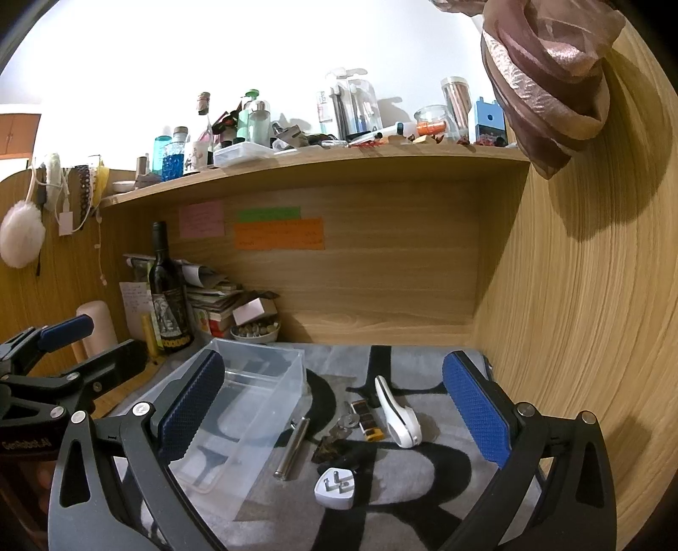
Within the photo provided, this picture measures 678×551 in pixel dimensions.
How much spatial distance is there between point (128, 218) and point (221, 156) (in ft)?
1.334

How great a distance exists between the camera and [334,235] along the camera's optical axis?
1.730ft

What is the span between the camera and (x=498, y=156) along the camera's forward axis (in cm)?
24.0

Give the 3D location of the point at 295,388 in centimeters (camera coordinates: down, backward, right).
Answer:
(15.2, -34.6, -5.2)

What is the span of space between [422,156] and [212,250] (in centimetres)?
51.9

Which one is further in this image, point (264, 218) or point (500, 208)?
point (264, 218)

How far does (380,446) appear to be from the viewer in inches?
10.65

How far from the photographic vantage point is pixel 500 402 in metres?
0.067

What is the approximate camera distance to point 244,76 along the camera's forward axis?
1.586 feet

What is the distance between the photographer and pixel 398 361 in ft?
1.494

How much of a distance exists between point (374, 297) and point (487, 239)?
25.8 cm

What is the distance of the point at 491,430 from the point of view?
0.063 meters

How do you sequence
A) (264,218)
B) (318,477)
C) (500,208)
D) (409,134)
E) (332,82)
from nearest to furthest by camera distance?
(318,477) → (409,134) → (500,208) → (332,82) → (264,218)

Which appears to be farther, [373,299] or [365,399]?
[373,299]

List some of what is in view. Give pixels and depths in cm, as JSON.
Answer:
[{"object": "white plug", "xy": [334, 488], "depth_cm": 19.1}]

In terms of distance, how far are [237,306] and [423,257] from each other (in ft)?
1.283

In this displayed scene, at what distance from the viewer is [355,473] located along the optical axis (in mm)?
232

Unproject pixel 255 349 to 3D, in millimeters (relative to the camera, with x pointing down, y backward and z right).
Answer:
(107, -389, -120)
